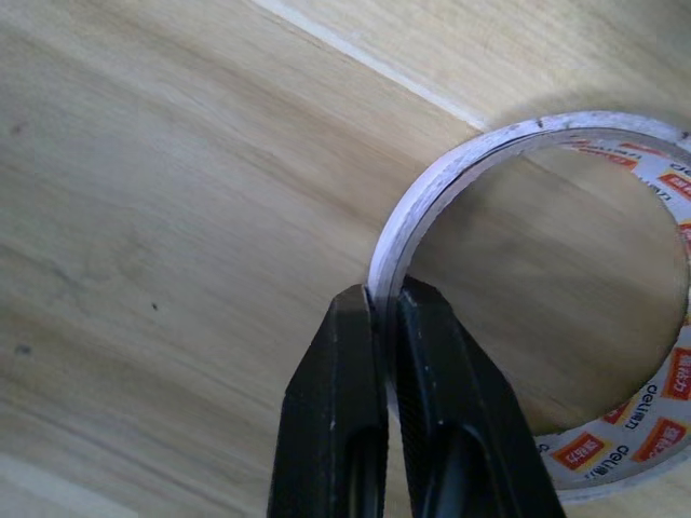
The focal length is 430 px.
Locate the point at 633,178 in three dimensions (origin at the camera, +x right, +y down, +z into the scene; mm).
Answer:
(73, -20, 105)

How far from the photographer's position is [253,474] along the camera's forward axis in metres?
0.12

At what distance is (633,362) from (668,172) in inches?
1.99

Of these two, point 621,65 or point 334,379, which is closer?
point 334,379

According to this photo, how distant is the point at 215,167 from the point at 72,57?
0.141 ft

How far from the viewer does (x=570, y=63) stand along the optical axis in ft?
0.33

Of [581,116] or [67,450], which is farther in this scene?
[67,450]

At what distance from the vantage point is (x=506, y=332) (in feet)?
0.37

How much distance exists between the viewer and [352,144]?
105mm

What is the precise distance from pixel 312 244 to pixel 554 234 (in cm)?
6.1

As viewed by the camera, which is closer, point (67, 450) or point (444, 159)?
point (444, 159)

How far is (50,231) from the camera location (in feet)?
0.36

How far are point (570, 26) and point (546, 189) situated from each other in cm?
3.8

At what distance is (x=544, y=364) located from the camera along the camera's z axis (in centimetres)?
11.3

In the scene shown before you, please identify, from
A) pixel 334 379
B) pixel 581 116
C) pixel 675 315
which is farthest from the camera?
pixel 675 315

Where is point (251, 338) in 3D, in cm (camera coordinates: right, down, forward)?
(-2.3, 2.1, 11.3)

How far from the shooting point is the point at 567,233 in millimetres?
107

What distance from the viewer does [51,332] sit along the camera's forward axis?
11.5 cm

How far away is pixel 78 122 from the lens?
105mm

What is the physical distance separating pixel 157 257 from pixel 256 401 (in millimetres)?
47

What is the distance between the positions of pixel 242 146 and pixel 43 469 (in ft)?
0.36

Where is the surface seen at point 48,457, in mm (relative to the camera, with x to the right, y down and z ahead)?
(-85, 58, 123)

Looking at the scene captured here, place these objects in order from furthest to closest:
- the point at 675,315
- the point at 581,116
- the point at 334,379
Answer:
the point at 675,315, the point at 581,116, the point at 334,379
